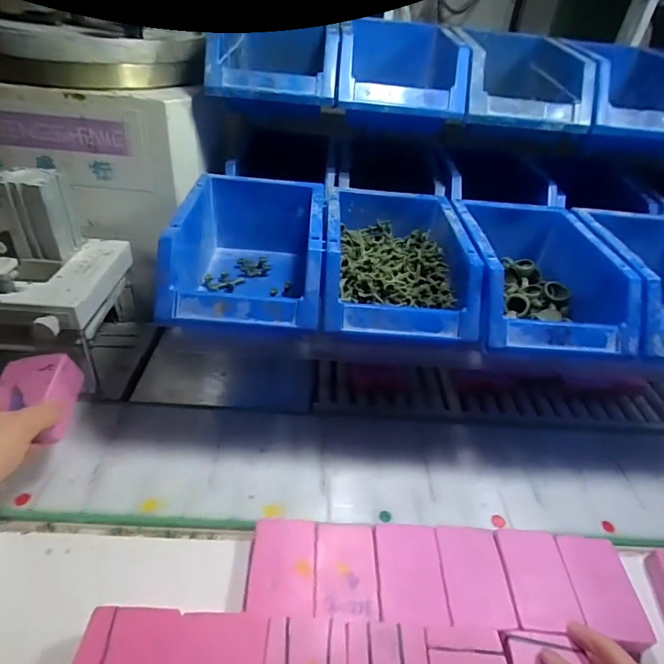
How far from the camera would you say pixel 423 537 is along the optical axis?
13.42 inches

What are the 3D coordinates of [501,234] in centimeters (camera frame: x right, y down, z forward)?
(18.4, -10.6, 48.4)

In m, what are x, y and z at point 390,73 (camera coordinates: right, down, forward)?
(0.076, -0.335, 0.577)

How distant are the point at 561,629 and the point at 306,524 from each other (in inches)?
7.23

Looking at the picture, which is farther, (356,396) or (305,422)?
(356,396)

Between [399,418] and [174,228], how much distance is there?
0.280 m

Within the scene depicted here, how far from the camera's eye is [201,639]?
0.266 m

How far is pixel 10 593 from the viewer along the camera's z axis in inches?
11.98

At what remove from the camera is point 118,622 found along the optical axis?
0.267m

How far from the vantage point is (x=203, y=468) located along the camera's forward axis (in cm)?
38.4

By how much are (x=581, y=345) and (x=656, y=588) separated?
19.0 cm

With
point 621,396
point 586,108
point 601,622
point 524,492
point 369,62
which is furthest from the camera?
point 369,62

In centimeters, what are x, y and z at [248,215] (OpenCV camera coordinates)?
(-8.8, -12.2, 46.8)

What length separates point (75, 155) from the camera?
0.449 meters

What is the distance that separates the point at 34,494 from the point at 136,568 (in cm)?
10.5

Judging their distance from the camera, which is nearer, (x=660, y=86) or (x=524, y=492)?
(x=524, y=492)

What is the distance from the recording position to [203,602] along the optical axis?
0.308 m

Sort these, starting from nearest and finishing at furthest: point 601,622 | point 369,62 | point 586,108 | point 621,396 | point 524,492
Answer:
point 601,622
point 524,492
point 586,108
point 621,396
point 369,62

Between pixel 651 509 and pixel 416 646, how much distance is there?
26.6 centimetres

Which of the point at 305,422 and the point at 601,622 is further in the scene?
the point at 305,422

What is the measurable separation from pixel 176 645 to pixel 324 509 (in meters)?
0.140

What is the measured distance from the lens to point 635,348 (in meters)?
0.350

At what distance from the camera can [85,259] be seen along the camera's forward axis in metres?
0.442
